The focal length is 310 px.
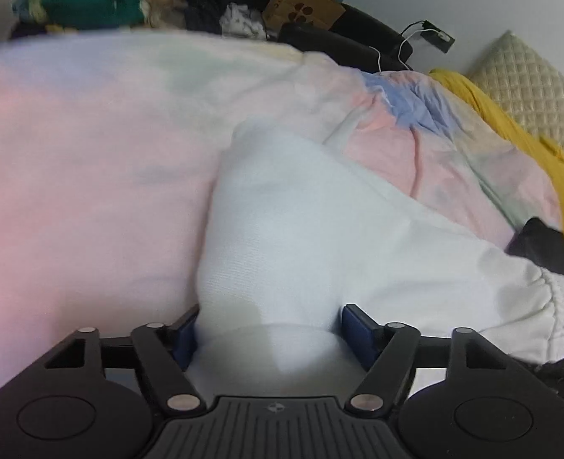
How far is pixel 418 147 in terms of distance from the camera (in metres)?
0.493

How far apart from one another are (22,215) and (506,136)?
1269 mm

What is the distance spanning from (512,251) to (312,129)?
342mm

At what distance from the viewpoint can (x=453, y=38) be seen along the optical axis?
1253mm

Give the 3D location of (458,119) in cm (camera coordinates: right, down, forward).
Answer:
(53.1, -33.1, 79.7)

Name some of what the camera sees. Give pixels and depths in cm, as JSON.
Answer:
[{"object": "bedspread", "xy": [76, 179], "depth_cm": 17.7}, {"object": "paper bag", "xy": [302, 7], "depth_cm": 133.1}]

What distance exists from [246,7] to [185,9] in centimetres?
47.3

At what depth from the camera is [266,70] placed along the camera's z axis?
0.382 metres

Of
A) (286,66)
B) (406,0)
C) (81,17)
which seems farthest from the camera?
(406,0)

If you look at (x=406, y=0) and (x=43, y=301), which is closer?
(x=43, y=301)

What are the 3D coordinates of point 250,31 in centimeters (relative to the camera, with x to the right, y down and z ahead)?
(-12.7, -85.3, 116.2)

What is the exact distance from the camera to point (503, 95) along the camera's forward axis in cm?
104.6

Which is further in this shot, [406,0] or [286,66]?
[406,0]

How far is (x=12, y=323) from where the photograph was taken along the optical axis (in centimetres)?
11.5

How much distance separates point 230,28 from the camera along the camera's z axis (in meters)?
1.031

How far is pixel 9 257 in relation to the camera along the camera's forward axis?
0.130m

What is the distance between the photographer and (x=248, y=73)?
357 mm

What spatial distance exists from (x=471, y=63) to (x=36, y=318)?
180.3 cm
